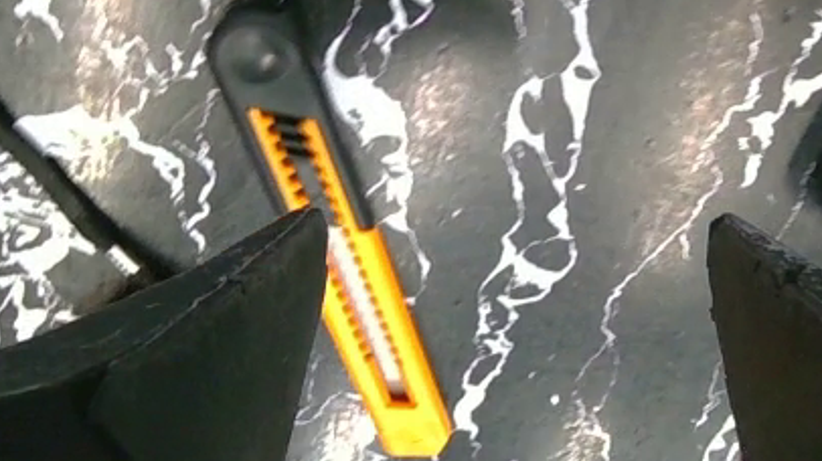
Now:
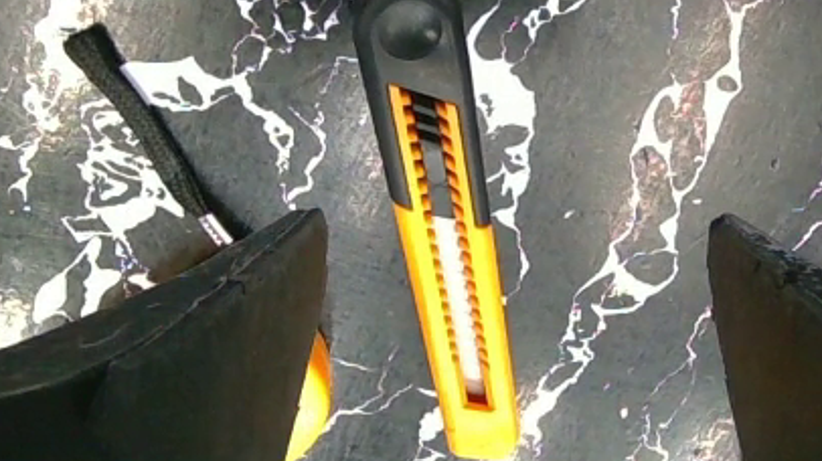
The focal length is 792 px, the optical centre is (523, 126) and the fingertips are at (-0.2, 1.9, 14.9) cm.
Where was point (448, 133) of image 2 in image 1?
[313, 147]
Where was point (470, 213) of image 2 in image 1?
[351, 219]
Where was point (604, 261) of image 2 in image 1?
[501, 254]
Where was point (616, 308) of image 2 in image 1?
[524, 297]
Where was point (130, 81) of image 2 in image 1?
[24, 136]
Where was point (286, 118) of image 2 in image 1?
[174, 152]
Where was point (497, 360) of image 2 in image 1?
[409, 357]
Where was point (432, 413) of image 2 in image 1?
[362, 416]
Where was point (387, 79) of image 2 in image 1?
[246, 104]
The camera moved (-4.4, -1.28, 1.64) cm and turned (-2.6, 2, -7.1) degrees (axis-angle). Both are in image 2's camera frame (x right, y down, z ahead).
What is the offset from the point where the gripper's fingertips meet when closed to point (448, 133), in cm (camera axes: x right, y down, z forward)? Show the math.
Match in image 1: (313, 147)
Lens distortion: small
Corrected for the turn = (313, 147) rotated by (2.6, -2, 7.1) degrees = (284, 83)
Shift in x = 284 - 448 = -164 px
Pixels from centre = 284 - 523 = -239 px
Depth = (focal length · move right - pixels from centre · move ahead) / shift = (792 · (-4.4) - (-239) · 1.64) / (-164) = (-3484.8 - (-391.96)) / (-164) = -3092.84 / (-164) = 18.9 cm
Right of the camera = (x - centre x) · depth / focal length = (448 - 523) · 18.9 / 792 = -1.8 cm
Down from the camera = (y - centre y) · depth / focal length = (133 - 126) · 18.9 / 792 = 0.2 cm
Offset = (right, down, depth) - fingertips = (-1.8, 0.2, 18.9) - (-0.2, 1.9, 14.9) = (-1.6, -1.7, 4.0) cm
Between the fingers? no
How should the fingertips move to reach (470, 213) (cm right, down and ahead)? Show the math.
Match in image 1: (351, 219)
Lens distortion: small
Corrected for the turn = (351, 219) rotated by (2.6, -2, 7.1) degrees = (315, 160)
Shift in x = 315 - 470 = -155 px
Pixels from centre = 315 - 523 = -208 px
Depth = (focal length · move right - pixels from centre · move ahead) / shift = (792 · (-4.4) - (-208) · 1.64) / (-155) = (-3484.8 - (-341.12)) / (-155) = -3143.68 / (-155) = 20.3 cm
Right of the camera = (x - centre x) · depth / focal length = (470 - 523) · 20.3 / 792 = -1.4 cm
Down from the camera = (y - centre y) · depth / focal length = (213 - 126) · 20.3 / 792 = 2.2 cm
Offset = (right, down, depth) - fingertips = (-1.4, 2.2, 20.3) - (-0.2, 1.9, 14.9) = (-1.2, 0.3, 5.4) cm
Between the fingers? no
